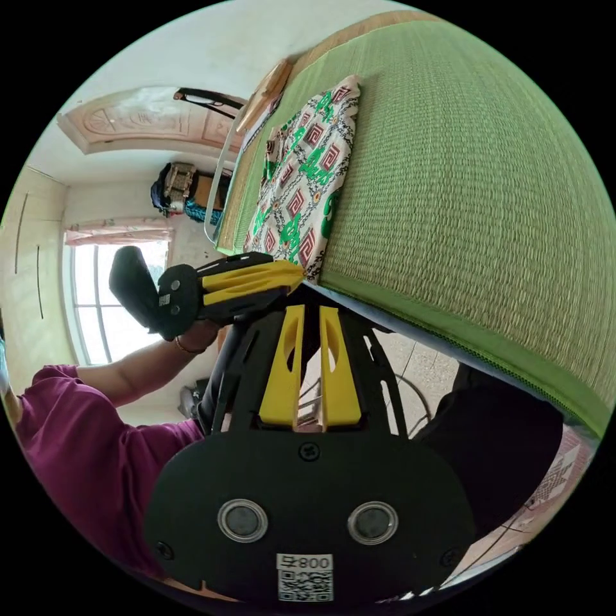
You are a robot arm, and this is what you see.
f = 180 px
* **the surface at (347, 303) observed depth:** 21.9 cm.
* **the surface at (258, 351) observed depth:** 8.3 cm.
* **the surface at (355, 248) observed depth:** 21.2 cm.
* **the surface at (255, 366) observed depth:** 7.6 cm.
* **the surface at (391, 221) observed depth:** 16.8 cm.
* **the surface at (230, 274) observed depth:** 17.0 cm.
